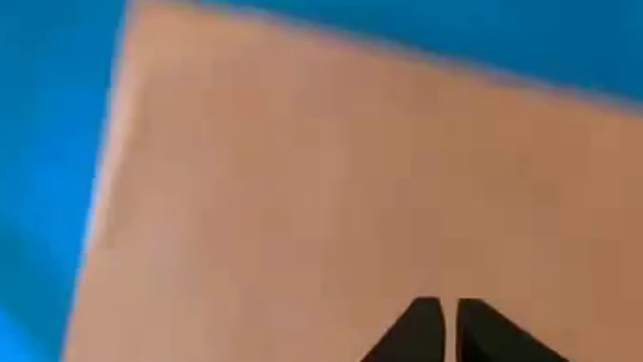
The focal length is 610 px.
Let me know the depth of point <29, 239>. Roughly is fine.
18 cm
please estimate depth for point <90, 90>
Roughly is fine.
17 cm
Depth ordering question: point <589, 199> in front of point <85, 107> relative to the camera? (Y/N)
Y
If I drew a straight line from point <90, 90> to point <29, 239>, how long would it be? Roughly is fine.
5 cm
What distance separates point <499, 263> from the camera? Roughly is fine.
15 cm
